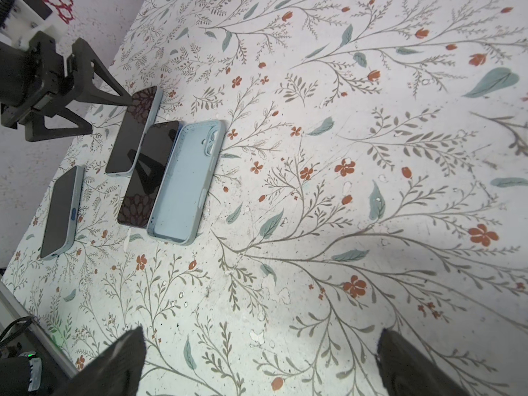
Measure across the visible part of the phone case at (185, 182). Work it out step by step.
True span ≈ 15.4 cm
Opposite edges: (168, 241), (203, 122)
Span in pixels = √((203 − 168)² + (241 − 122)²) = 124 px
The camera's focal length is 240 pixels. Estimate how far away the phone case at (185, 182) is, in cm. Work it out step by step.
Distance = focal length × true span ÷ span in pixels = 240 × 15.4 ÷ 124 = 29.8 cm
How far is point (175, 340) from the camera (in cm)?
24.0
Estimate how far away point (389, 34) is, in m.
0.243
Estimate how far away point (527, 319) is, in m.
0.139
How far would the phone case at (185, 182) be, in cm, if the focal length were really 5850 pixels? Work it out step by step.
Distance = focal length × true span ÷ span in pixels = 5850 × 15.4 ÷ 124 = 726.5 cm
